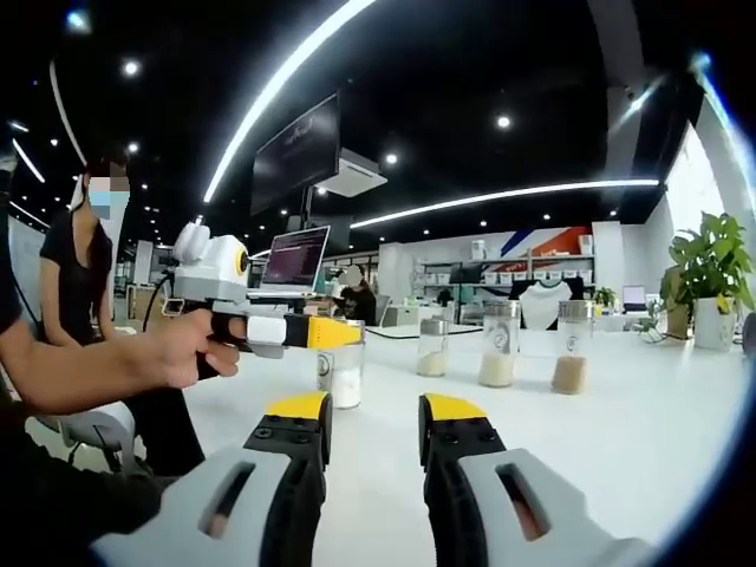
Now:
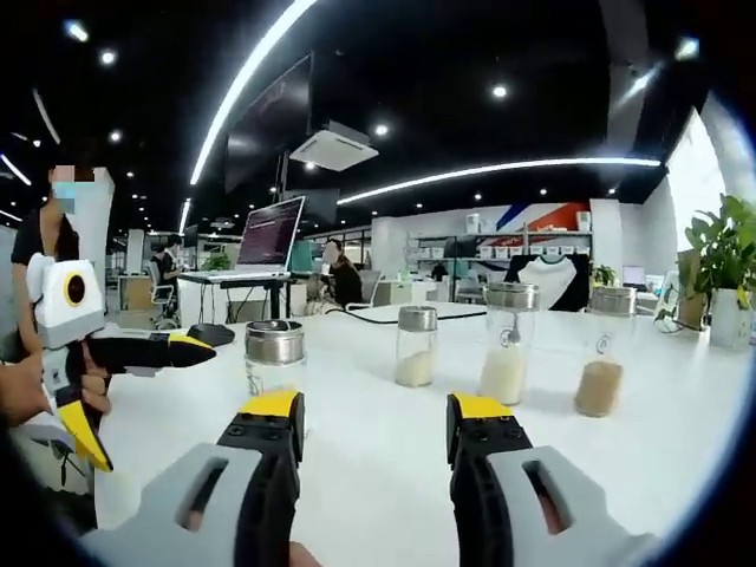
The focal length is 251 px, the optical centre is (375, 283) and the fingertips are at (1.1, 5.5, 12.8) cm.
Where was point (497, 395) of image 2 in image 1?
[492, 379]
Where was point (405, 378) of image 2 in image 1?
[424, 370]
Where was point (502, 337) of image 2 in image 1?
[496, 339]
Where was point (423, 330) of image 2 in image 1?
[438, 334]
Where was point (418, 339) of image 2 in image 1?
[434, 342]
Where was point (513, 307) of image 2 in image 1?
[502, 316]
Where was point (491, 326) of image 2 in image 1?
[489, 330]
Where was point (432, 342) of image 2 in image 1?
[445, 345]
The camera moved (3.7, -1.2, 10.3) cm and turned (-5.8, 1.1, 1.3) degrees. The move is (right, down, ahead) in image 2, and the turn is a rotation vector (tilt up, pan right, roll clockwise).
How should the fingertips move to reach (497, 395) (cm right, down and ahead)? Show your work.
Same point in image 1: (492, 379)
Lens distortion: noticeable, but triangulation still works here
With the camera's turn undone = (492, 379) rotated by (5.8, -1.1, -1.3) degrees = (484, 348)
Disparity in y = 348 - 395 = -47 px
Pixels from centre = 348 - 283 = 65 px
Depth = (focal length * move down - pixels from centre * move ahead) / disparity = (251 * (-1.2) - 65 * 10.3) / (-47) = (-301.2 - 669.5) / (-47) = -970.7 / (-47) = 20.7 cm
Right of the camera ≈ 12.1 cm
Down from the camera ≈ 11.0 cm
Offset = (right, down, depth) - fingertips = (12.1, 11.0, 20.7) - (1.1, 5.5, 12.8) = (11.0, 5.5, 7.9) cm
Is that point where the fingertips would close? no
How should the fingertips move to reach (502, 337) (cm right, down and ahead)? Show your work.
Same point in image 1: (496, 339)
Lens distortion: noticeable, but triangulation still works here
With the camera's turn undone = (496, 339) rotated by (5.8, -1.1, -1.3) degrees = (489, 310)
Disparity in y = 310 - 337 = -27 px
Pixels from centre = 310 - 283 = 27 px
Depth = (focal length * move down - pixels from centre * move ahead) / disparity = (251 * (-1.2) - 27 * 10.3) / (-27) = (-301.2 - 278.1) / (-27) = -579.3 / (-27) = 21.5 cm
Right of the camera ≈ 12.3 cm
Down from the camera ≈ 5.2 cm
Offset = (right, down, depth) - fingertips = (12.3, 5.2, 21.5) - (1.1, 5.5, 12.8) = (11.2, -0.3, 8.7) cm
Is that point where the fingertips would close? no
